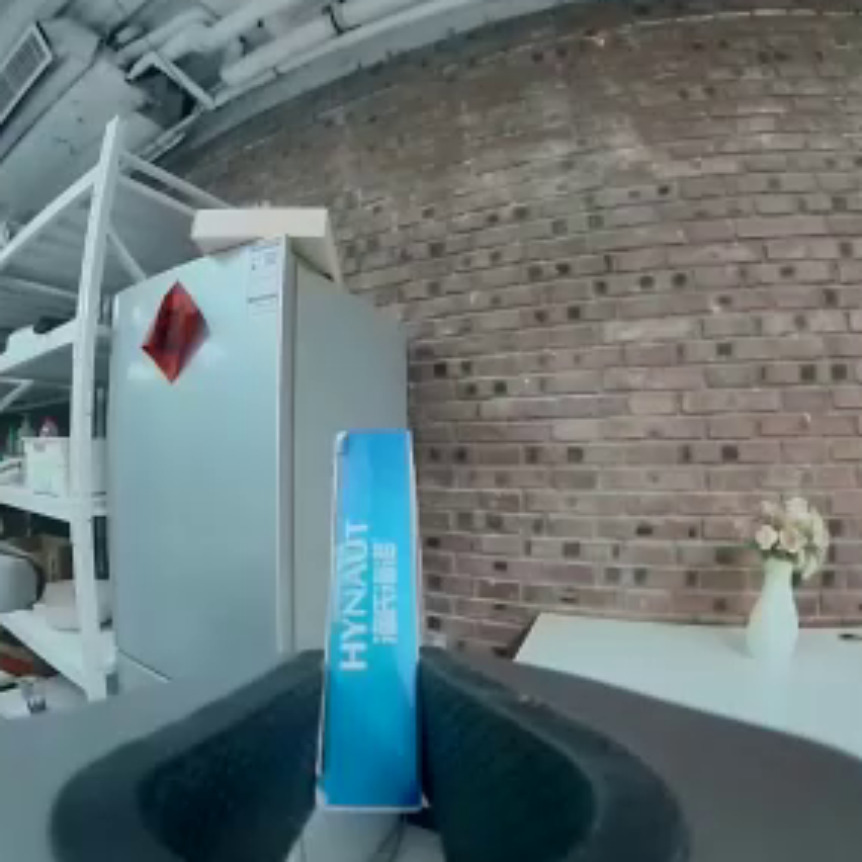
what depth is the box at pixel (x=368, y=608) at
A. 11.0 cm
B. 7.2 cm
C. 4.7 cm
A.
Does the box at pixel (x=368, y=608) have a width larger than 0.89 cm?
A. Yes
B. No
A.
